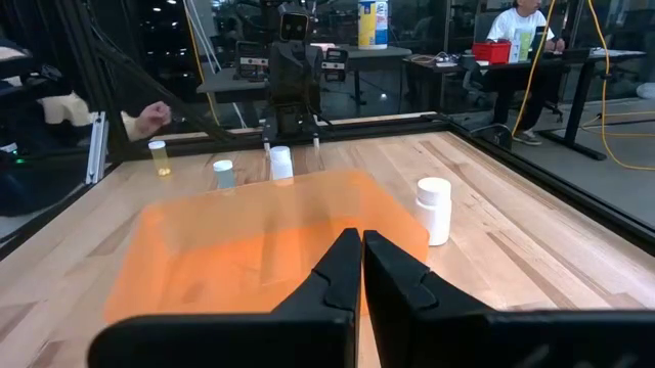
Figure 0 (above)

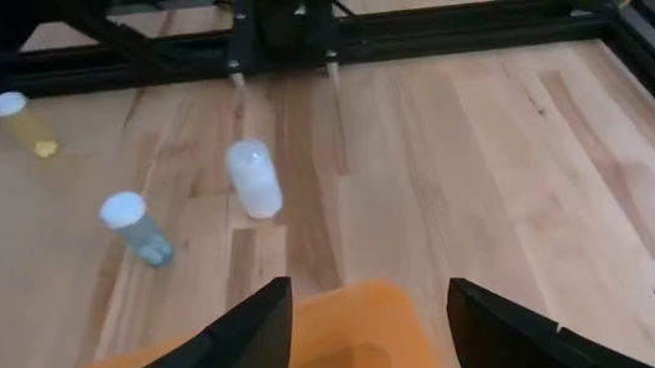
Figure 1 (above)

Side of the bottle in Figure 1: left.
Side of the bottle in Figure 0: right.
